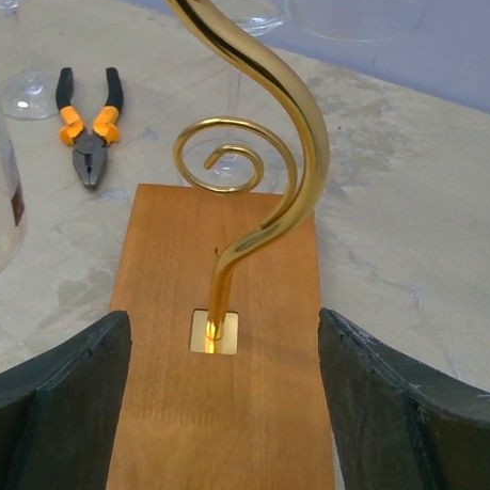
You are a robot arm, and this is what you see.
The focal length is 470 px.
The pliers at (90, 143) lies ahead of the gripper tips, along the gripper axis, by 21.1 centimetres.
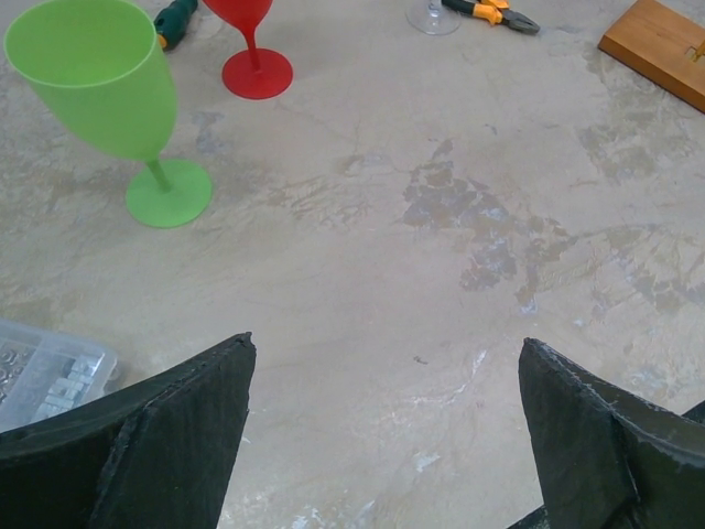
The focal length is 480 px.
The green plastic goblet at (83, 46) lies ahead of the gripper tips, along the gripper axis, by 24.7 centimetres.
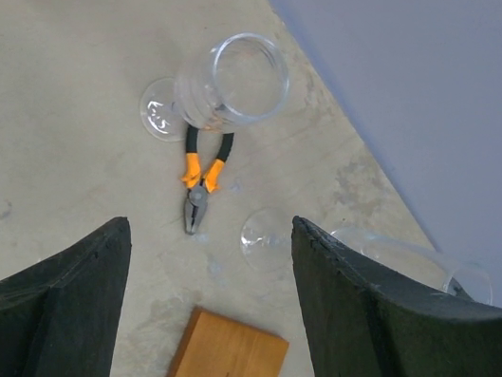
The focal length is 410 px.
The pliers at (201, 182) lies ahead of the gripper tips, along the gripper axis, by 19.8 centimetres.
